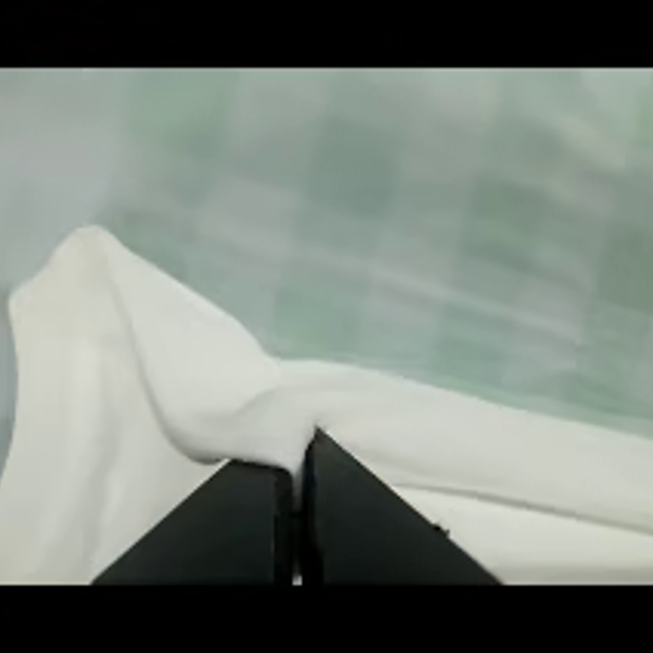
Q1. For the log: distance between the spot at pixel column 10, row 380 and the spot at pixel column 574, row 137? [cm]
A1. Somewhere around 28.2 centimeters.

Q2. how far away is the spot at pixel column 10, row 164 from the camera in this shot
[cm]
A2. I'd estimate 28.0 centimeters.

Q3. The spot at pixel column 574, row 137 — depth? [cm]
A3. About 36.7 centimeters from the camera.

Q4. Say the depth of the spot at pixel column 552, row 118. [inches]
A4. The spot at pixel column 552, row 118 sits about 14.3 inches away.

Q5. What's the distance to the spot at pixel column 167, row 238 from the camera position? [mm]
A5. Looks like 302 millimeters.

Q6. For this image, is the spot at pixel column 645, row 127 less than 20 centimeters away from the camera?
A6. no

